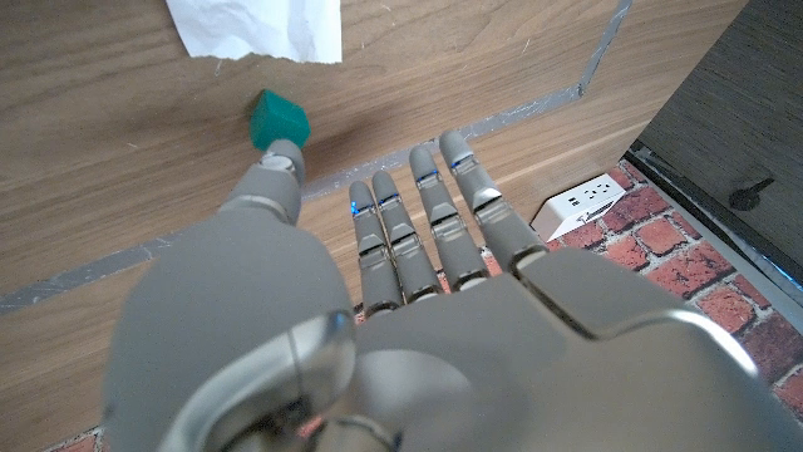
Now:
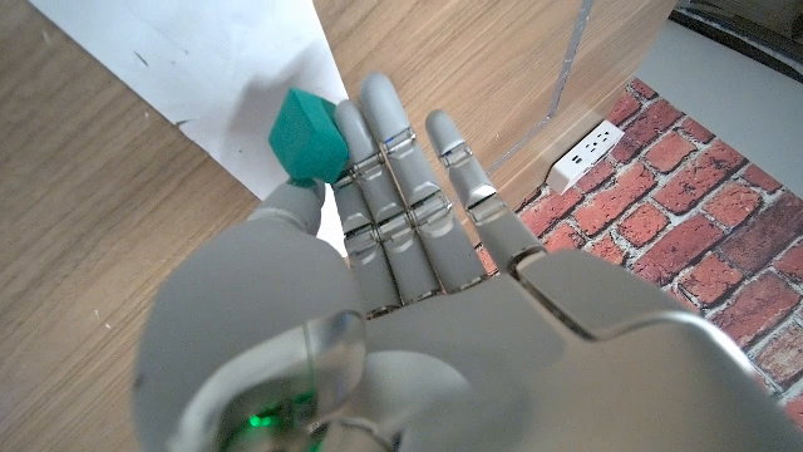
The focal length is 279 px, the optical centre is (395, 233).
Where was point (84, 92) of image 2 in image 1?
out of view
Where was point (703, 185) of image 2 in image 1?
[695, 279]
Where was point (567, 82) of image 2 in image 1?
[617, 37]
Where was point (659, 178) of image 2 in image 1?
[651, 259]
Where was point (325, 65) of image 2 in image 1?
out of view
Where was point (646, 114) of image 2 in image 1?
[638, 194]
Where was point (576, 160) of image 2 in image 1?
[573, 201]
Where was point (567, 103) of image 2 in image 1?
[599, 89]
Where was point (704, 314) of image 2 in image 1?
hidden
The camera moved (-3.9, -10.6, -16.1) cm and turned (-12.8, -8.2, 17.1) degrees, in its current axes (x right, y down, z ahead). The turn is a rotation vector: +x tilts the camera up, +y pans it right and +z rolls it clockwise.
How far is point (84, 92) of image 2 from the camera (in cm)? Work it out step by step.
Same point in image 1: out of view, so can't triangulate
Estimated depth ≈ 10.1 cm
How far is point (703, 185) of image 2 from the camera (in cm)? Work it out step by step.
Same point in image 1: (695, 279)
Lens distortion: small
Corrected for the turn = (695, 279) rotated by (12.8, 8.2, -17.1) degrees = (798, 102)
Disparity in x = 798 - 703 = 95 px
Pixels from centre = 798 - 395 = 403 px
Depth = (focal length × move right - pixels from centre × move ahead) / disparity = (279 × (-3.9) - 403 × (-16.1)) / 95 = (-1088.1 - (-6488.3)) / 95 = 5400.2 / 95 = 56.8 cm
